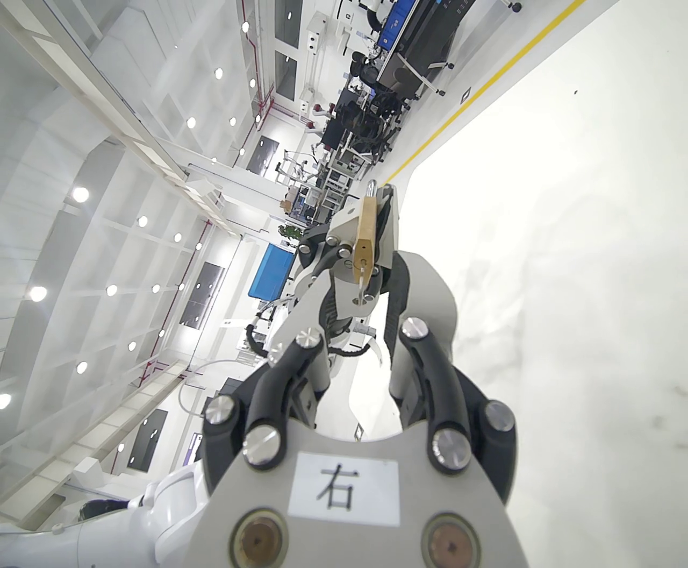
- How far away does the brass lock seen at (367, 236) sit from the point where this was shot, in centimetres? A rough figure will do.
= 14
- For this image, determine the depth of the spot at (430, 175). Give it in centimetres. A rough figure will do.
= 54
- Given 30cm, is the spot at (588, 325) nearer the camera than that? Write 1 for yes and 0 for no.
= 1
- Give the range difference of the spot at (415, 213) relative to the spot at (586, 280). Give it in centimetres. A rough figure will do.
= 36
- Tell me how far it is between the spot at (173, 334) and the brass lock seen at (367, 236). Give it in centimetres. A rough figure will do.
= 679
